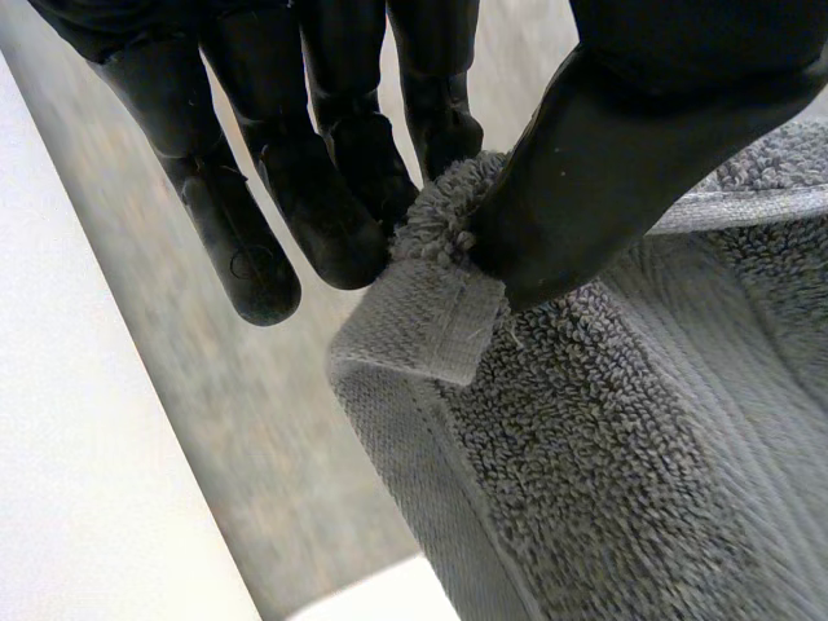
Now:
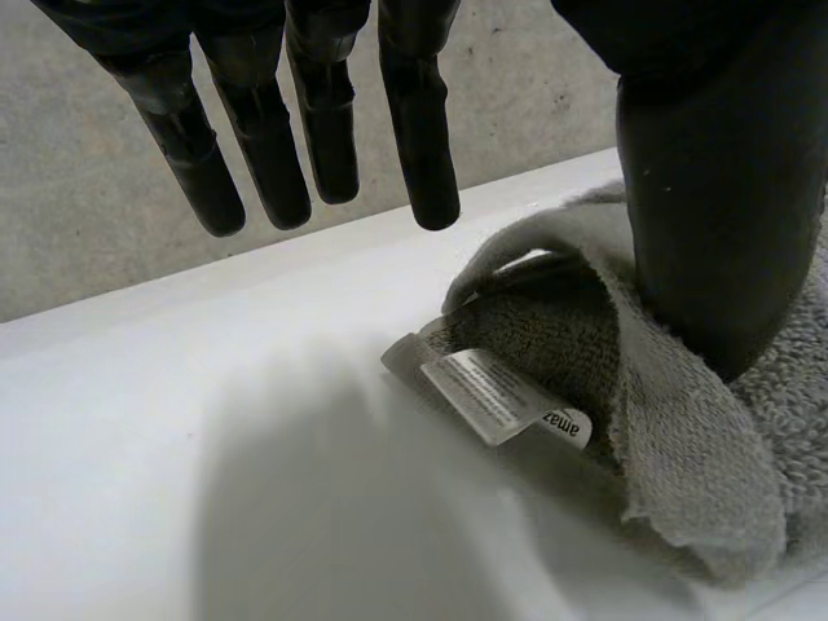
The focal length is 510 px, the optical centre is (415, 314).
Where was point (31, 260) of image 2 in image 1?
[358, 538]
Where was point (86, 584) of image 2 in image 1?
out of view
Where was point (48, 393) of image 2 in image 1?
out of view
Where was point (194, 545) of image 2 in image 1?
out of view
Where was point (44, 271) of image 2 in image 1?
[367, 545]
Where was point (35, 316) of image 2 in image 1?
[362, 584]
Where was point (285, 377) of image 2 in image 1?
out of view
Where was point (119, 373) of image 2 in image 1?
out of view
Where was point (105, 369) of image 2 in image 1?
out of view
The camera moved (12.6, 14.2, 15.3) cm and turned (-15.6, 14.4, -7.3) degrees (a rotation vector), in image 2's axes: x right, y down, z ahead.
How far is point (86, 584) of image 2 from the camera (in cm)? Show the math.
In image 1: out of view, so can't triangulate
Estimated depth ~ 20.9 cm
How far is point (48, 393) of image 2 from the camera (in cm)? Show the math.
In image 1: out of view, so can't triangulate
Estimated depth ~ 35.2 cm
